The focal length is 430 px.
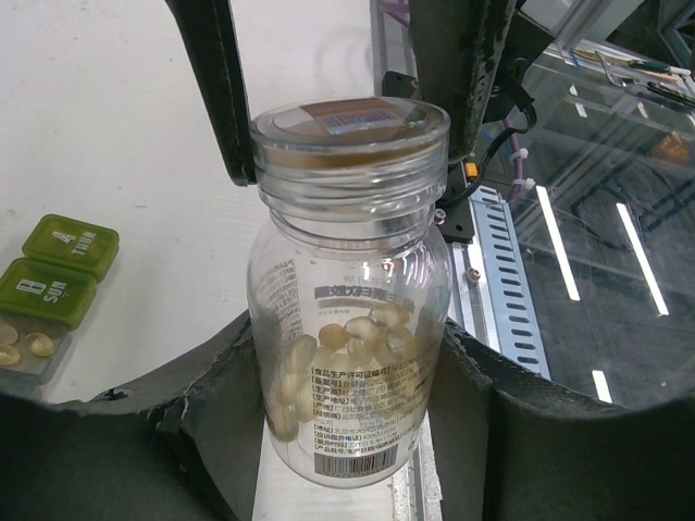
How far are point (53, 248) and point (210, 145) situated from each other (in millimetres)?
137

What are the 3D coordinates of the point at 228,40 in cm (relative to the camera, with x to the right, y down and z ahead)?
(-1.9, -3.5, 6.7)

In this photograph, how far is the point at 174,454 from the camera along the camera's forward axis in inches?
2.61

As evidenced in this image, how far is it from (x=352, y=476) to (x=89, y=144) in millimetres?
286

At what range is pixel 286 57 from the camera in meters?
0.40

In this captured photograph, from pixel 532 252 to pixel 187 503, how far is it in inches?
13.73

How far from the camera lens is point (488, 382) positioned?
0.08m

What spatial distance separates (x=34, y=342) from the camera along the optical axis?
0.20m

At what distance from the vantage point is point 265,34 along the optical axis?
1.355ft

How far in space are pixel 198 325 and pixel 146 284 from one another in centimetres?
4.0

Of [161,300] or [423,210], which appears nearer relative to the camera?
[423,210]

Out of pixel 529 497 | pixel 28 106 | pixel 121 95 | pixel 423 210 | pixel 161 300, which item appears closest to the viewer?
pixel 529 497

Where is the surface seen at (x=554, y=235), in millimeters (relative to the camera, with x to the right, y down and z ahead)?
(188, -23, 385)

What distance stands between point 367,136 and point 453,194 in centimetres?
29.9

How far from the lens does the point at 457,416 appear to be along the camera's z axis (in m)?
0.10

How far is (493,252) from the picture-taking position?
0.35 meters

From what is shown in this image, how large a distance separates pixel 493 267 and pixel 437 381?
0.812 ft

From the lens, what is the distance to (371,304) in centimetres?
9.0

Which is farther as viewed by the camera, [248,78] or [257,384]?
[248,78]

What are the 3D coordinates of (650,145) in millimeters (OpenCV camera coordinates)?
(379, -144, 527)

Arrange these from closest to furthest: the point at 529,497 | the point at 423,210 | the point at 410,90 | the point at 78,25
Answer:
the point at 529,497, the point at 423,210, the point at 78,25, the point at 410,90

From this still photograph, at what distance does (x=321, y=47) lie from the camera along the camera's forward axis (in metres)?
0.43

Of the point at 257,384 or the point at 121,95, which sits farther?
the point at 121,95
